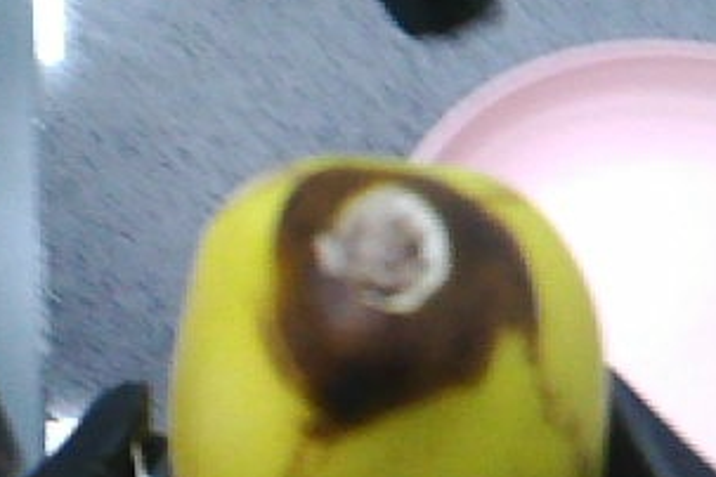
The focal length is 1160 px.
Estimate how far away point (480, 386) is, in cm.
8.6
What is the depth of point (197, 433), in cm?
9.1
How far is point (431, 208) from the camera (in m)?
0.090
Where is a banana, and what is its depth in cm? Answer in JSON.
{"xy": [391, 390], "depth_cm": 8.4}
